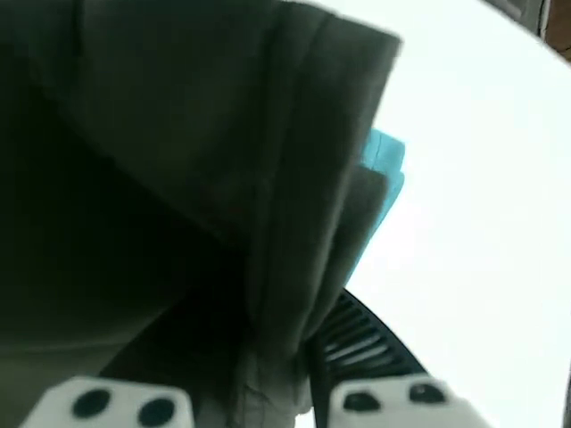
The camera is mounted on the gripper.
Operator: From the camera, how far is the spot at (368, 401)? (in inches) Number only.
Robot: 3.0
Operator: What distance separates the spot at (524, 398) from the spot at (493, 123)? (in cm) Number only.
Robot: 20.0
